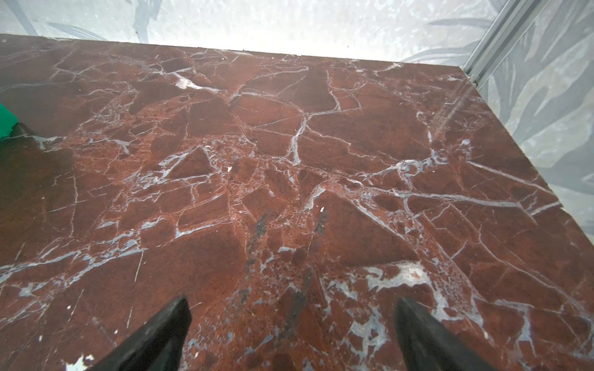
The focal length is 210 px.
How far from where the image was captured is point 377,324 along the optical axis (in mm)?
148

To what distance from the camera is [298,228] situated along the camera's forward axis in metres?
0.185

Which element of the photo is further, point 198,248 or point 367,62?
point 367,62

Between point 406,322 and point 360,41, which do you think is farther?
point 360,41

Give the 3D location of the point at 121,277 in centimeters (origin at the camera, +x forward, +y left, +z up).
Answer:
(15.7, 12.7, -6.5)

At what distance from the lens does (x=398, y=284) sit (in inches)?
6.43

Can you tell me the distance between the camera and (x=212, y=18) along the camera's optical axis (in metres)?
0.355

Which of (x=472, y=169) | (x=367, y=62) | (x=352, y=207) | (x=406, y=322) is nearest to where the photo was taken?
(x=406, y=322)

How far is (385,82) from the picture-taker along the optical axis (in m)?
0.319

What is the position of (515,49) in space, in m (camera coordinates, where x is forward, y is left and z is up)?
(0.326, -0.353, 0.201)

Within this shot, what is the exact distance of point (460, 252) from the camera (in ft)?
0.591

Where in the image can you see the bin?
(6,122)

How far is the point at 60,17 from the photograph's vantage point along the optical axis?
36.4 centimetres

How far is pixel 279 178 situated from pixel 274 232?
55mm

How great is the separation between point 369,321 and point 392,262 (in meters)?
0.048

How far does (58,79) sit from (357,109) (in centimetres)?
41.5

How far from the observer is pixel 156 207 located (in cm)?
19.0

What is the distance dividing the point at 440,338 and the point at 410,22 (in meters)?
0.437
